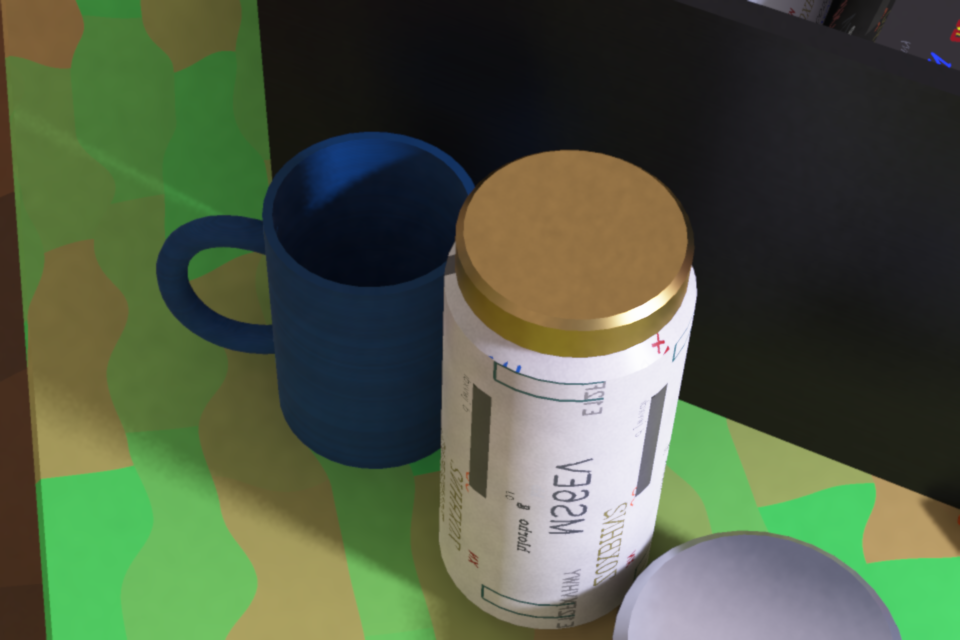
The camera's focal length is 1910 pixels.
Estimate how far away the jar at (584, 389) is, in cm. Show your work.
Actual span ~ 6.4 cm
Edge pixels: (442, 386), (678, 392)
Apparent span = sqrt((678 - 442)**2 + (392 - 386)**2) = 236 px
Depth = focal length * actual span / apparent span = 1910 * 6.4 / 236 = 51.8 cm
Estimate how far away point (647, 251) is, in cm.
48.3
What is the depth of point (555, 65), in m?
0.553
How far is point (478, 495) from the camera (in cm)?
53.8
